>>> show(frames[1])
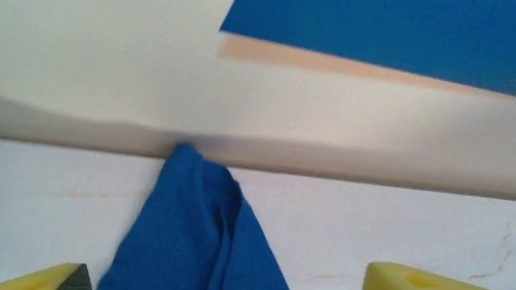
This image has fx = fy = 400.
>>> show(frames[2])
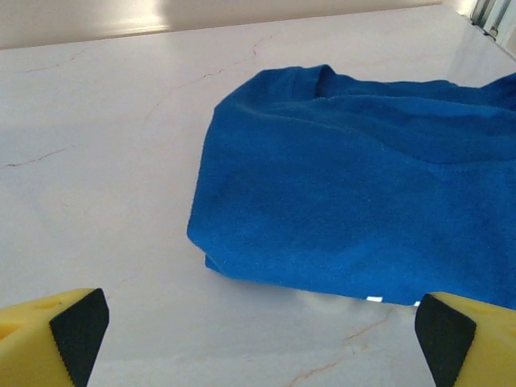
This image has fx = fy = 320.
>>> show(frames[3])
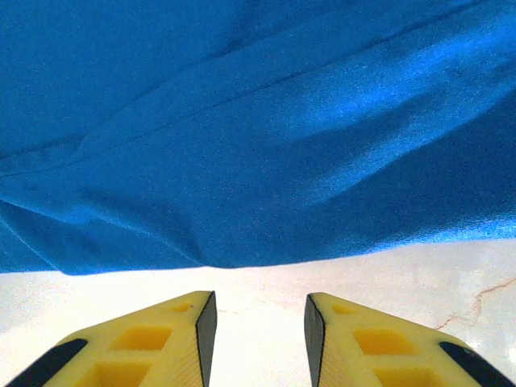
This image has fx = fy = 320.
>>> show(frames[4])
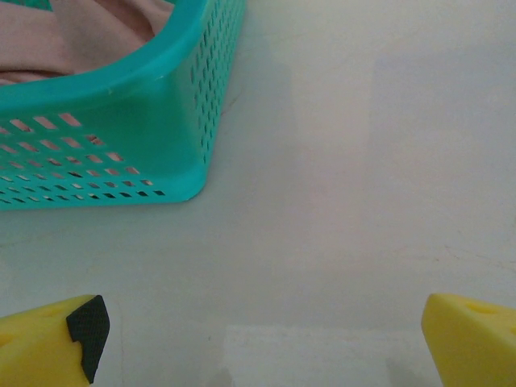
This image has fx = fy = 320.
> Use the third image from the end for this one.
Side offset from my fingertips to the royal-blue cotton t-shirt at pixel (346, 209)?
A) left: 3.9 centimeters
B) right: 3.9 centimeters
B) right: 3.9 centimeters
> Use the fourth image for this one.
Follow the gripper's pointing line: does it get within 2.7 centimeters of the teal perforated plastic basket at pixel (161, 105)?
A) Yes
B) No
B) No
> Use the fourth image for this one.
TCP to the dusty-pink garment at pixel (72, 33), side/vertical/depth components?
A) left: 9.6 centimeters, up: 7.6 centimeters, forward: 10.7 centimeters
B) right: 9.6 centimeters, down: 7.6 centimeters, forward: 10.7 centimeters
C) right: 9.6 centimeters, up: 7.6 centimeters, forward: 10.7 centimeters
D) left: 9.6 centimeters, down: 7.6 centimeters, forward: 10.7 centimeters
A) left: 9.6 centimeters, up: 7.6 centimeters, forward: 10.7 centimeters
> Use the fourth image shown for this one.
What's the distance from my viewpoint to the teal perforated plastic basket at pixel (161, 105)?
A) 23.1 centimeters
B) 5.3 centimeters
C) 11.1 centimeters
C) 11.1 centimeters
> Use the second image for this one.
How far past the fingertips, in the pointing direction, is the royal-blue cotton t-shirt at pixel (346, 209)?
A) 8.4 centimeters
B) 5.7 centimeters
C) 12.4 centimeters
B) 5.7 centimeters
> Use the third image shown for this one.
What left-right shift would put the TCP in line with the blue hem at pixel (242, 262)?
Left: 0.9 centimeters
